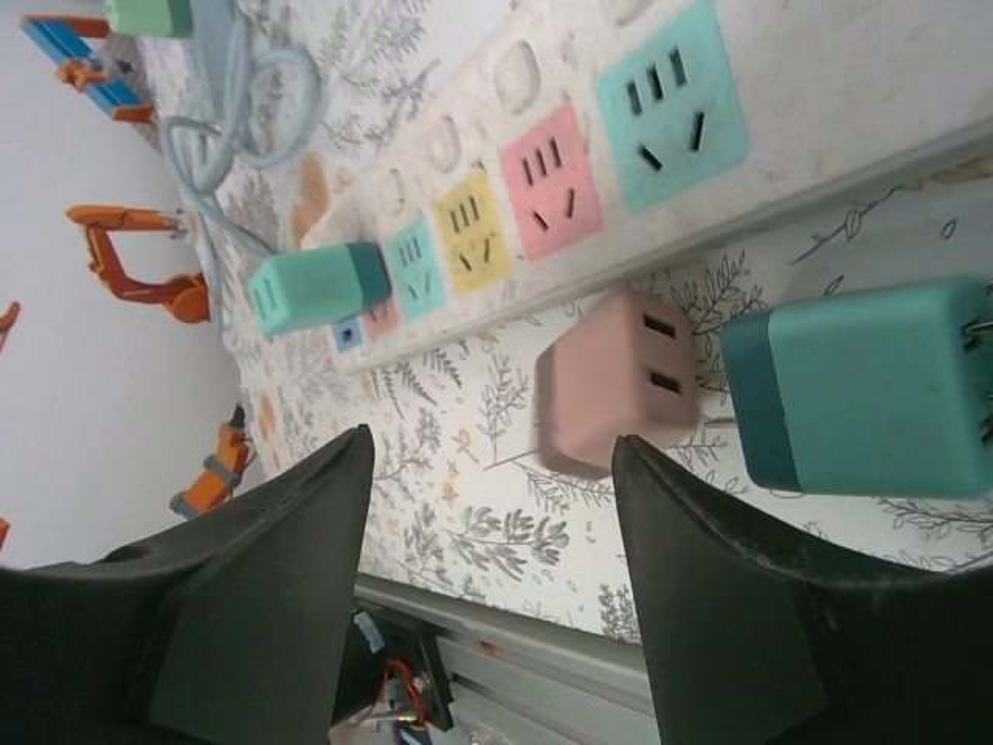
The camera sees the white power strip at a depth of 12.4 cm.
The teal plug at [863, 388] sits 8.0 cm from the gripper's fingertips.
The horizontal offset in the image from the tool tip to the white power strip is 4.6 cm to the right.
